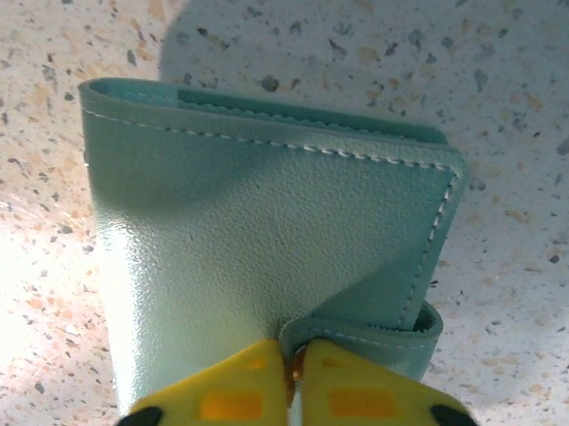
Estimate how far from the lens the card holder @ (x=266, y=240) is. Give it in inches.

about 3.2 in

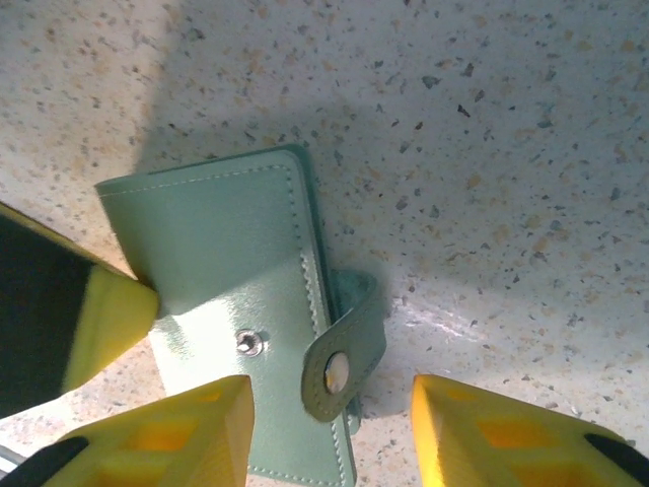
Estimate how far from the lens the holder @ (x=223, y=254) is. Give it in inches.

about 5.0 in

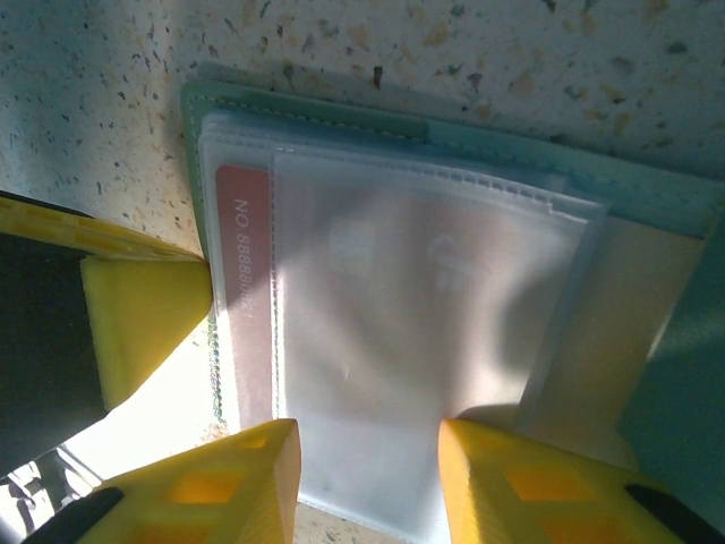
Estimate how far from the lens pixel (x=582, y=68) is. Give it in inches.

about 2.5 in

